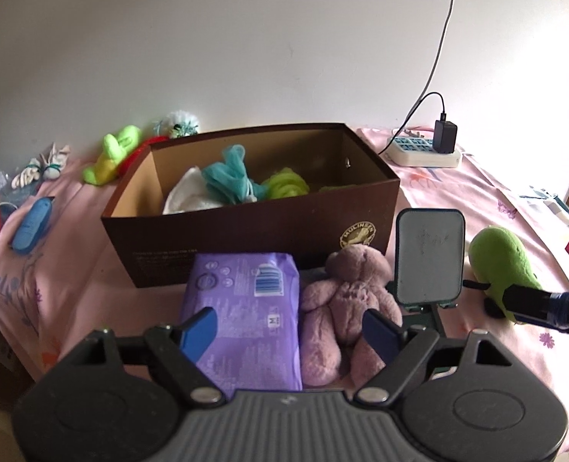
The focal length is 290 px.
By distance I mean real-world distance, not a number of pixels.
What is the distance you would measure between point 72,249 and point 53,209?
196 mm

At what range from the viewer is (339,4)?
0.501m

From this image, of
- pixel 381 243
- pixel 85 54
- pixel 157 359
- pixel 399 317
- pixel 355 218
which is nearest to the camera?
pixel 157 359

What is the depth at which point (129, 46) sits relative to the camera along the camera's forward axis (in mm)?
506

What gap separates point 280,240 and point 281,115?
50.0 centimetres

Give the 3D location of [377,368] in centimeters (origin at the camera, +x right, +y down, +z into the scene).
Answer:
(7.3, 10.9, 19.7)

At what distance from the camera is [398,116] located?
694 mm

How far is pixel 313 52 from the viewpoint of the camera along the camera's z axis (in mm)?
582

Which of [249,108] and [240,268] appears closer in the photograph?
[240,268]

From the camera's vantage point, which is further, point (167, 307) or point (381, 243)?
point (381, 243)

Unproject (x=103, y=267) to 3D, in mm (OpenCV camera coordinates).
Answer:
(-258, 48, 342)

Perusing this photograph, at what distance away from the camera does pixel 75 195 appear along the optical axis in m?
0.505

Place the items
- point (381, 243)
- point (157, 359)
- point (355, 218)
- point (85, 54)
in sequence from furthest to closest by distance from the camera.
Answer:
point (85, 54), point (381, 243), point (355, 218), point (157, 359)

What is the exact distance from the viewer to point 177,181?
0.446 metres

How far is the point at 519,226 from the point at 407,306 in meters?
0.349

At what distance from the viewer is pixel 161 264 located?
0.287 meters

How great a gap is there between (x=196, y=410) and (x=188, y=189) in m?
0.317

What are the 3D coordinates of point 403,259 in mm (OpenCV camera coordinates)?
(98, 23, 219)

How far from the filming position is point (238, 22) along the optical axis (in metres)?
0.519

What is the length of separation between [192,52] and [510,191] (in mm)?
781

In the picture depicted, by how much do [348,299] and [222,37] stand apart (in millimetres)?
625

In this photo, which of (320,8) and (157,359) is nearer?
(157,359)

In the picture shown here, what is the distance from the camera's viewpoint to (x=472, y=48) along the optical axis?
0.546m
